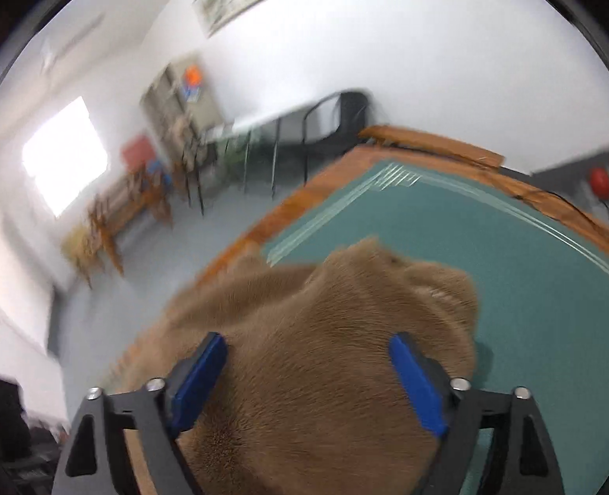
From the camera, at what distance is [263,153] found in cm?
239.6

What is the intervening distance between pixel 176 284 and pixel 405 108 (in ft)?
6.609

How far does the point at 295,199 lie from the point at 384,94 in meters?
1.443

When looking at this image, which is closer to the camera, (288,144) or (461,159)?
(461,159)

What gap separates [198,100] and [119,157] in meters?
1.556

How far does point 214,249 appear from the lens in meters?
1.736

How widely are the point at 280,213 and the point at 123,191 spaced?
9.467 ft

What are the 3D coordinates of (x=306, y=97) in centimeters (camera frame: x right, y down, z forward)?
(0.9, -126.5, 174.8)

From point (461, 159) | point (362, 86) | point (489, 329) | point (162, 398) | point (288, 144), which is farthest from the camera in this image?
point (288, 144)

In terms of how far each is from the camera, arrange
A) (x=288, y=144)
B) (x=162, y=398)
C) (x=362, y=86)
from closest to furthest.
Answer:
(x=162, y=398) < (x=362, y=86) < (x=288, y=144)

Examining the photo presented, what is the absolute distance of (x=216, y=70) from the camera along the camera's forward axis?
1992 millimetres

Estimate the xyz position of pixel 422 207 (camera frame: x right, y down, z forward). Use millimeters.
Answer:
(163, -58, 304)

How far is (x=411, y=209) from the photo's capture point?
0.308m

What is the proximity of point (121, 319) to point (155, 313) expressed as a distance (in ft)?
1.527

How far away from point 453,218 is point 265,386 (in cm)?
29.6

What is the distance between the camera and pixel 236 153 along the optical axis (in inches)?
98.82

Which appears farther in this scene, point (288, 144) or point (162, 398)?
point (288, 144)

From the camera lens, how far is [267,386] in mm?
101

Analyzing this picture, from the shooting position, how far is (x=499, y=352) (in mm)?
142

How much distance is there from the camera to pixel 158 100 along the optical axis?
7.573ft

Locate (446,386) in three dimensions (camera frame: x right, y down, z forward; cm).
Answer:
(5.0, 4.8, 6.4)

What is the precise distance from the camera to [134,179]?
7.309ft
